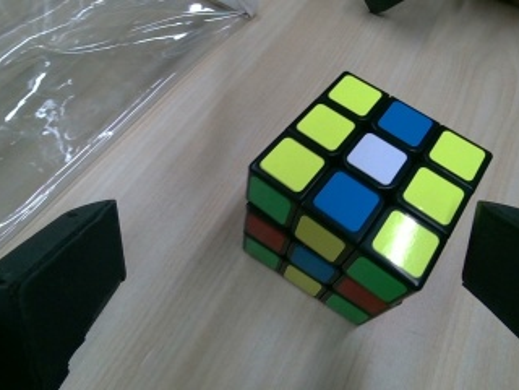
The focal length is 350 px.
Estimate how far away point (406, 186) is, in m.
0.102
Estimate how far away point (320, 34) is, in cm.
22.6
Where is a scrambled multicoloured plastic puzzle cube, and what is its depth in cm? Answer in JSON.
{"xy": [365, 177], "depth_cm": 10.2}
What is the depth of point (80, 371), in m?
0.123
